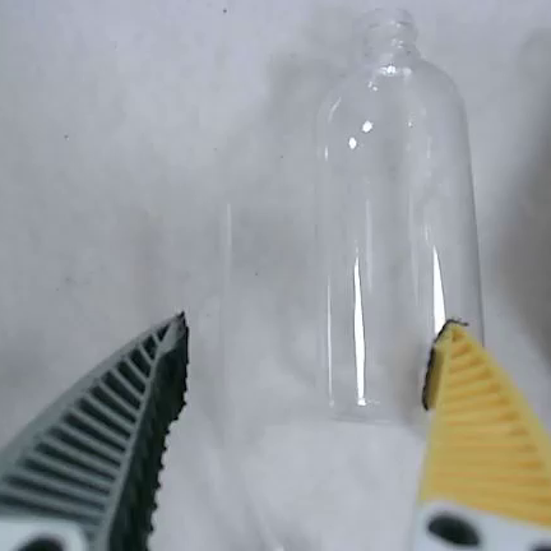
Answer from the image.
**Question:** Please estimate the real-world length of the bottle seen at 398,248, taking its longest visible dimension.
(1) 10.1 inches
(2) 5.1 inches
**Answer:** 2

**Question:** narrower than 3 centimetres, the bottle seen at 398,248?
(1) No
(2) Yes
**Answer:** 1

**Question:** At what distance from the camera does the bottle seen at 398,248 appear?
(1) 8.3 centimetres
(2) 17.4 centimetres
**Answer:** 2

